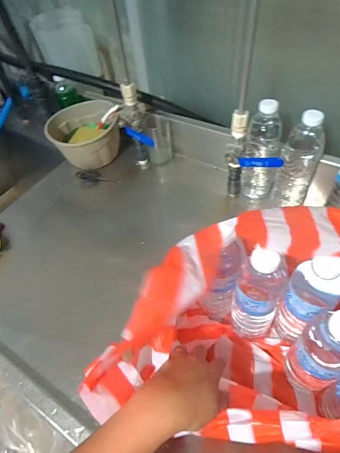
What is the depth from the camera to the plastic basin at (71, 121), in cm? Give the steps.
Opposite edges: (44, 133), (120, 133)
Real span parallel to the image plane ≈ 19.6 cm
Span in pixels = 120 - 44 = 76 px
Focal length ≈ 310 px
Depth = focal length · real span / span in pixels = 310 · 19.6 / 76 = 79.9 cm
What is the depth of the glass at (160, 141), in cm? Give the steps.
Opposite edges: (153, 113), (163, 164)
Real span parallel to the image plane ≈ 13.1 cm
Span in pixels = √((163 - 153)² + (164 - 113)²) = 52 px
Depth = focal length · real span / span in pixels = 310 · 13.1 / 52 = 78.1 cm
